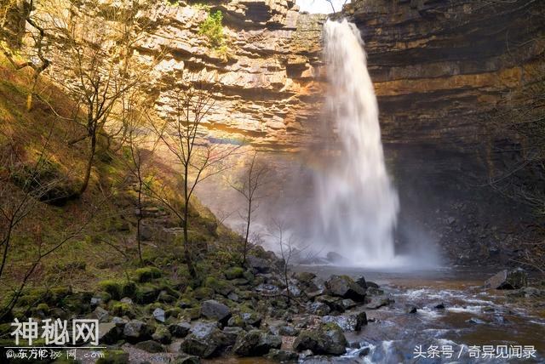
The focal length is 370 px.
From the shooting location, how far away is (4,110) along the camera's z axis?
9062 millimetres

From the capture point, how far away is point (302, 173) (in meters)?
24.8

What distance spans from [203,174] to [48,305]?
1705 cm

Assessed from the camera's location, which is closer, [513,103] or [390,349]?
[390,349]

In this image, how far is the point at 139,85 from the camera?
13.8 meters

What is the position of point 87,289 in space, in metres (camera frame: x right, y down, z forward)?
(-3.18, 1.85, 6.33)

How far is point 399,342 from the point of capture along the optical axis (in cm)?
597

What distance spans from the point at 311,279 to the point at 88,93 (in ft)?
24.6

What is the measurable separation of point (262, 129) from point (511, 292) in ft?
53.5

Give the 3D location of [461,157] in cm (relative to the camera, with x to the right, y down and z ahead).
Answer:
(1155, -148, 2248)

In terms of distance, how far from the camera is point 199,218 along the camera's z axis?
1279 centimetres

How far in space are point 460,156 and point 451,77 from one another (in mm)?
5035

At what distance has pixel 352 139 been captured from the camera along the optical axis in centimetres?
2328

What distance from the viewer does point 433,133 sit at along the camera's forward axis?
22.0 m

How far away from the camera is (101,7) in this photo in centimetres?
1138

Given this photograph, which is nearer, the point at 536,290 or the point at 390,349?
the point at 390,349

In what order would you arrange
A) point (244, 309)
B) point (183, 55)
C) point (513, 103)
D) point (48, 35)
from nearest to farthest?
point (244, 309) → point (48, 35) → point (513, 103) → point (183, 55)

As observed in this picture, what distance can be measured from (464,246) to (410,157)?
21.2 feet

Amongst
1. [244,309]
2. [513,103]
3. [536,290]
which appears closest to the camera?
[244,309]

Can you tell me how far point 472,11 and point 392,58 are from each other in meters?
4.54

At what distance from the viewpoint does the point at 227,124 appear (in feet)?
73.9

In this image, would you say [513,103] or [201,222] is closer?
[201,222]

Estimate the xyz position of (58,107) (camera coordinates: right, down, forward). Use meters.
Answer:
(-6.69, -2.33, 11.52)
